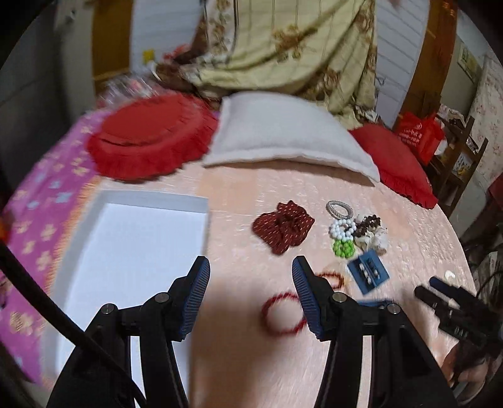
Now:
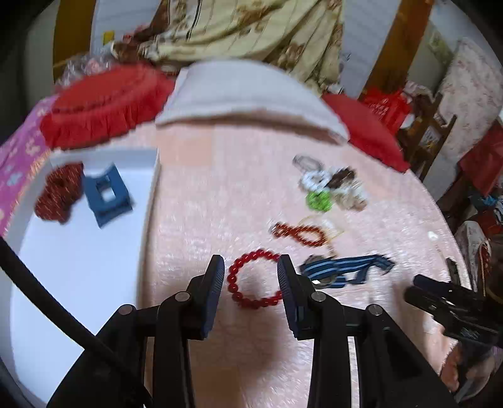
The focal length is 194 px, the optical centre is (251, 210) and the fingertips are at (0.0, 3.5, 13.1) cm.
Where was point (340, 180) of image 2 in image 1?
[365, 228]
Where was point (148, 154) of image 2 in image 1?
[199, 202]
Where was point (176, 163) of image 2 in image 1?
[223, 208]
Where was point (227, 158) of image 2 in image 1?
[268, 203]
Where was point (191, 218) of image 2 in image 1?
[236, 262]
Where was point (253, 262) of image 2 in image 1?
[282, 300]
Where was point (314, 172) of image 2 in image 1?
[343, 219]
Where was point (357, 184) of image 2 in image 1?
[380, 232]
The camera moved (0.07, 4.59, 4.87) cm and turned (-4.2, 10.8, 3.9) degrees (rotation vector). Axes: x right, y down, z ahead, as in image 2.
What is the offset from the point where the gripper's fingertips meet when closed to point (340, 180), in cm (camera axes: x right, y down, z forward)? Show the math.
Same point in image 1: (365, 228)
Lens distortion: too large to triangulate
Estimated depth ≈ 29.4 cm
Right of the camera ≈ 14.8 cm
Down from the camera ≈ -5.0 cm
Offset = (right, down, depth) - fingertips = (14.8, -5.0, 29.4) - (0.0, 3.5, 13.1) = (14.8, -8.5, 16.3) cm
Would the fingertips close on that exact spot? no
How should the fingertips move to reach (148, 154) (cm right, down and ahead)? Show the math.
Same point in image 1: (199, 202)
Lens distortion: too large to triangulate
Estimated depth ≈ 21.7 cm
Right of the camera ≈ -13.3 cm
Down from the camera ≈ -7.3 cm
Offset = (right, down, depth) - fingertips = (-13.3, -7.3, 21.7) - (0.0, 3.5, 13.1) = (-13.3, -10.8, 8.6) cm
Would the fingertips close on that exact spot? no
